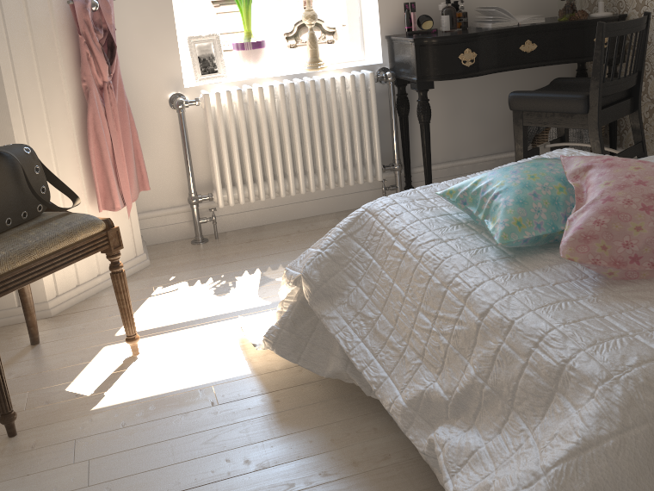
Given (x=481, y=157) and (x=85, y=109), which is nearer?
(x=85, y=109)

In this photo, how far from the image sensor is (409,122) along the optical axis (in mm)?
3722

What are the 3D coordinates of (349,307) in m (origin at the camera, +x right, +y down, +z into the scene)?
(0.06, 0.15, 1.92)

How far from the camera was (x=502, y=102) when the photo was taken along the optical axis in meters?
3.84

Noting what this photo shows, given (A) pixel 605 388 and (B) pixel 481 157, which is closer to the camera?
(A) pixel 605 388

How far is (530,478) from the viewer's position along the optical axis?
1.05 meters

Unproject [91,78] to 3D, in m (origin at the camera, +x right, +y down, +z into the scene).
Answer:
(-0.88, -0.62, 2.81)

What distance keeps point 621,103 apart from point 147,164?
6.75 ft

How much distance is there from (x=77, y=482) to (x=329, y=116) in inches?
82.9

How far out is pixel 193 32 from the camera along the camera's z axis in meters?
3.55

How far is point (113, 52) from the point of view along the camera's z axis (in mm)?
2924

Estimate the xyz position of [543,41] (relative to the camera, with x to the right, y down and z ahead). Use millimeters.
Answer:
(991, -930, 3385)

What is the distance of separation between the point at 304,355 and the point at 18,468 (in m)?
0.75

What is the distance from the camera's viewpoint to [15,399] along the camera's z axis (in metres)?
2.27

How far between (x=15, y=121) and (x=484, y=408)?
200 centimetres

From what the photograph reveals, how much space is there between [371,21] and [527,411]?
2.77 metres

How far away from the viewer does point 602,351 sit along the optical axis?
1140mm

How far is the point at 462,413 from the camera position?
1.40 metres

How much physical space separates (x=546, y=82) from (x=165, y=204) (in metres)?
2.03

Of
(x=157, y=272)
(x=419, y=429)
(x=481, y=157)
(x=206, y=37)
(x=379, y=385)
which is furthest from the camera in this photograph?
(x=481, y=157)

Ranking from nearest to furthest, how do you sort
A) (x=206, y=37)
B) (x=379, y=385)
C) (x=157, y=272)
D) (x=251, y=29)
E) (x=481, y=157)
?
(x=379, y=385) < (x=157, y=272) < (x=206, y=37) < (x=251, y=29) < (x=481, y=157)

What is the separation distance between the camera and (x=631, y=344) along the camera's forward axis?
3.74ft

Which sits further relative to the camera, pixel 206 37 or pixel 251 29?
pixel 251 29
